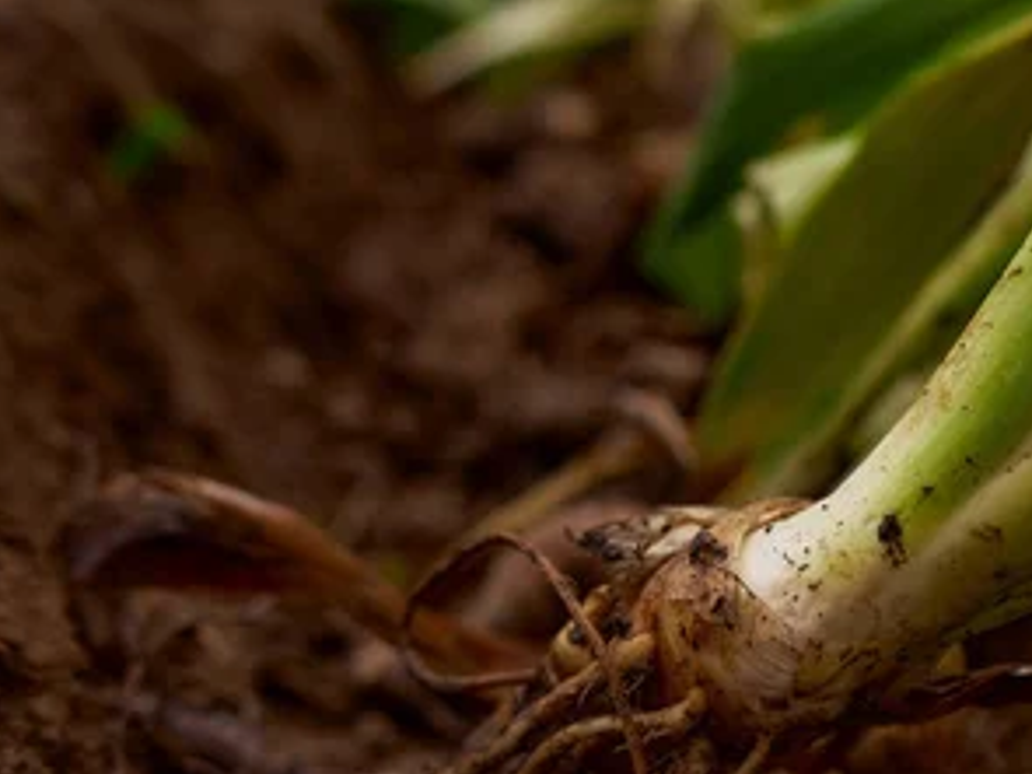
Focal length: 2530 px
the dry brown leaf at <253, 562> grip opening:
19 mm
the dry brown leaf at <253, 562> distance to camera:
487 mm
